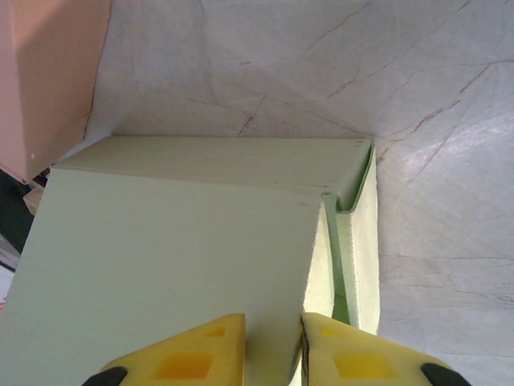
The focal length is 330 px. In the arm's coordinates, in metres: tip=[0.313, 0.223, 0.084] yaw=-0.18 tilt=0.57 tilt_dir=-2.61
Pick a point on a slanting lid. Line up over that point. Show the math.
Slanting lid: at (52, 38)
Going straight down, the gripper lands at: (272, 330)
Gap right in the image: about -0.103 m
Gap up in the image: about 0.049 m
Image right, in the arm's axes = (cos(yaw), sin(yaw)) = (cos(-0.18), sin(-0.18)) = (0.984, -0.179)
Image up, in the arm's axes = (-sin(yaw), cos(yaw)) = (0.179, 0.984)
Move = gap right * image right + gap up * image up = -0.103 * (0.984, -0.179) + 0.049 * (0.179, 0.984) = (-0.093, 0.067) m
Target = tip + move = (0.313, 0.223) + (-0.093, 0.067) = (0.220, 0.290) m
Distance to move = sqrt((-0.093)^2 + 0.067^2) = 0.115 m
Lined up before moving (within 0.02 m)? 0.115 >= 0.02, so no
